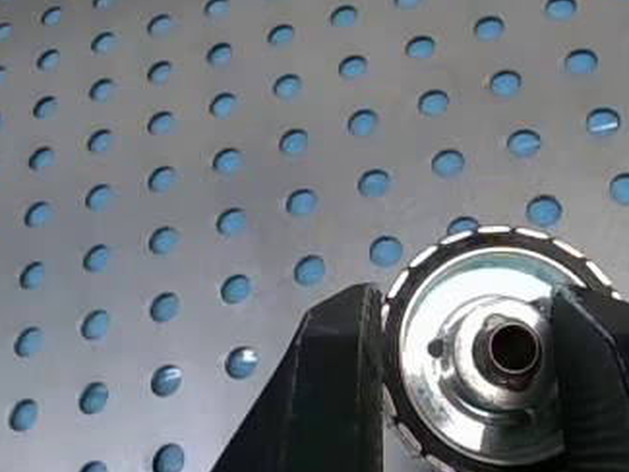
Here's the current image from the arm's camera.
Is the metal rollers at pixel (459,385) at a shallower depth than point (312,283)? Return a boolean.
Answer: True
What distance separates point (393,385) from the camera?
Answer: 9.9 cm.
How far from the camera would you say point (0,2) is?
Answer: 22.0 cm.
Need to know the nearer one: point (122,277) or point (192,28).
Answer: Point (122,277).
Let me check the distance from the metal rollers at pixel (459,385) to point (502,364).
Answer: 0.6 cm.
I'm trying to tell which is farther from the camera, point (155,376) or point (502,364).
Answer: Point (155,376).
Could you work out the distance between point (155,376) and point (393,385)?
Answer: 7.1 cm.
